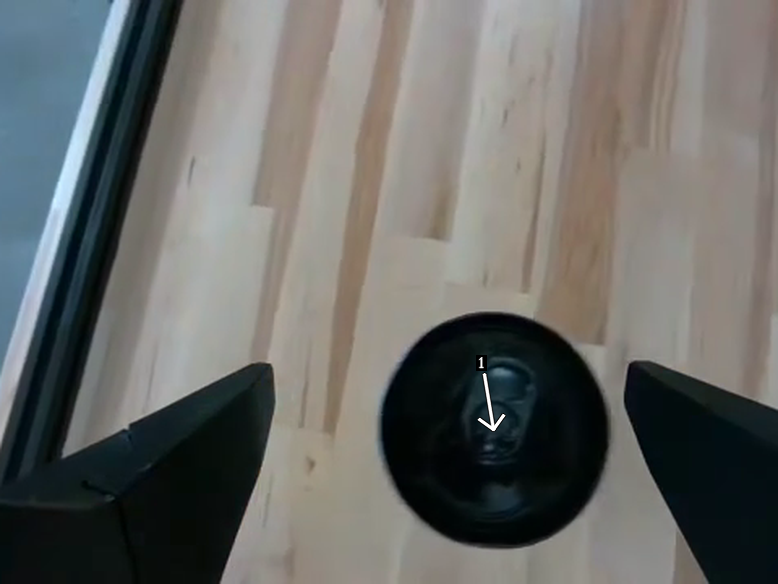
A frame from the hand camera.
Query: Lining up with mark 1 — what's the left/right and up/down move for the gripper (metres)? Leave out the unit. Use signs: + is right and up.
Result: (0.010, -0.013)
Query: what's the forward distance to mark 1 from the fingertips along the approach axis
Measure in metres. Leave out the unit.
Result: 0.005
